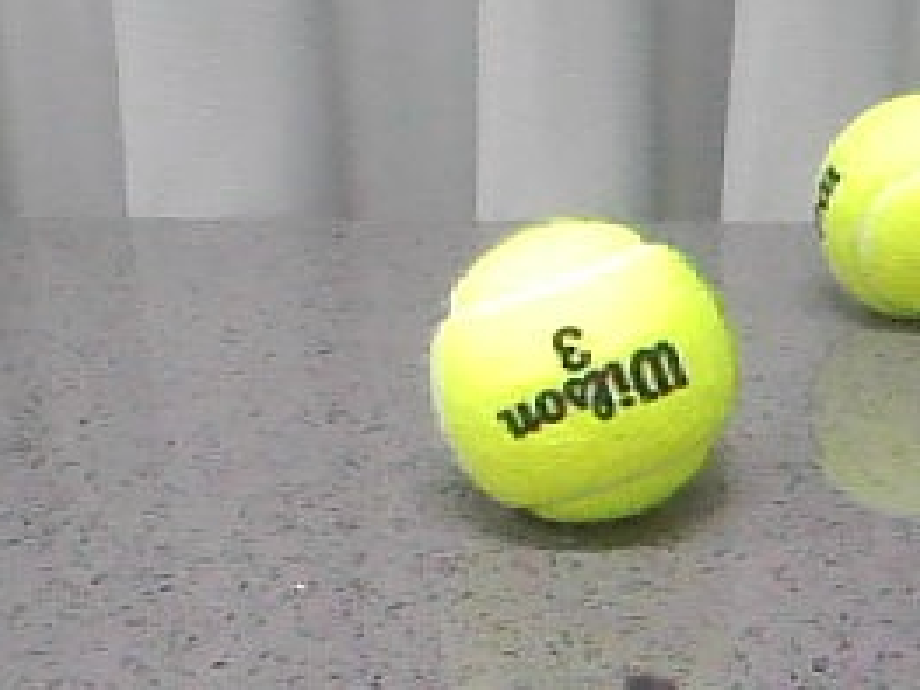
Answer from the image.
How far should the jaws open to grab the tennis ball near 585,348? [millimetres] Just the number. 70
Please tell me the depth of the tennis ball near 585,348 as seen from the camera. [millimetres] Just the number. 375
